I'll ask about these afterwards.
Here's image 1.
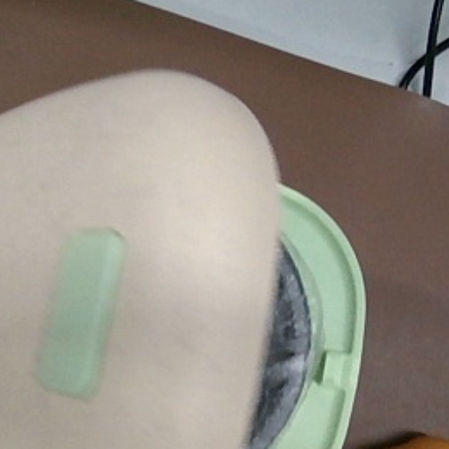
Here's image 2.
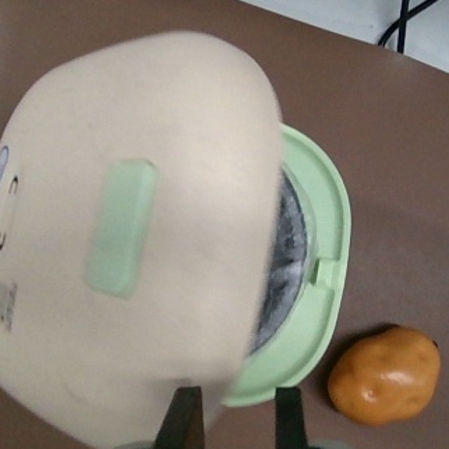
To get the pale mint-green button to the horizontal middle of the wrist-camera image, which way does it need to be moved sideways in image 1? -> right
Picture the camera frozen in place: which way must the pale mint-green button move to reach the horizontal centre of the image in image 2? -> right
